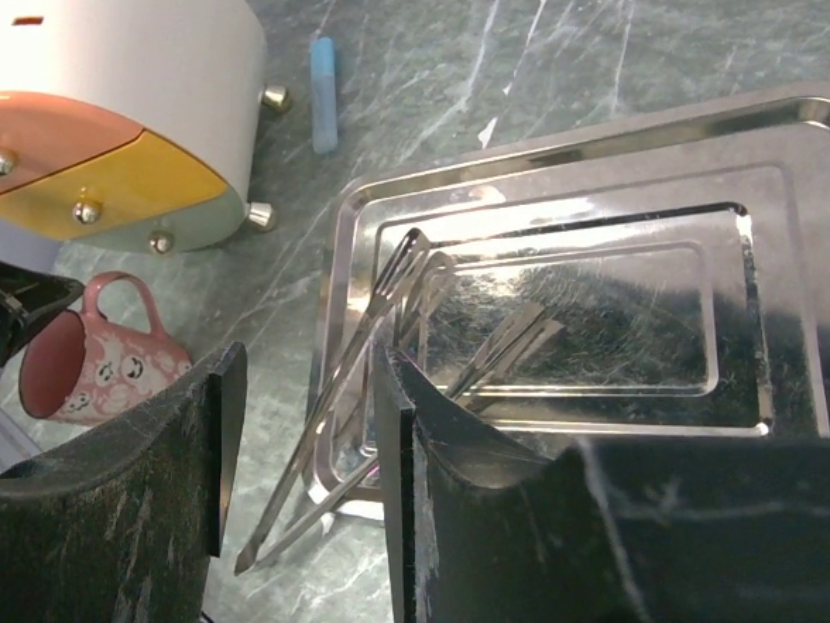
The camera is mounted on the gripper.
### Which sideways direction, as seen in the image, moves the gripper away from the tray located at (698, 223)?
left

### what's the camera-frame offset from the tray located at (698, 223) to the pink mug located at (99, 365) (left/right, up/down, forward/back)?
left 39.4 cm, down 9.8 cm and forward 11.6 cm

